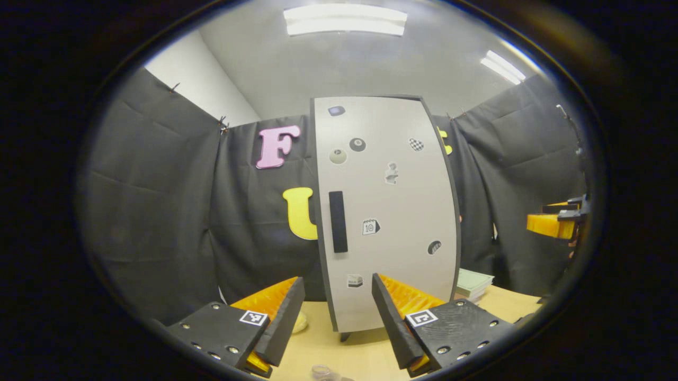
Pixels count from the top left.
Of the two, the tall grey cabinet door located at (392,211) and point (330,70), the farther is point (330,70).
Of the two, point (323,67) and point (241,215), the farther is point (323,67).
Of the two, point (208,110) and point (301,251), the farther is point (208,110).
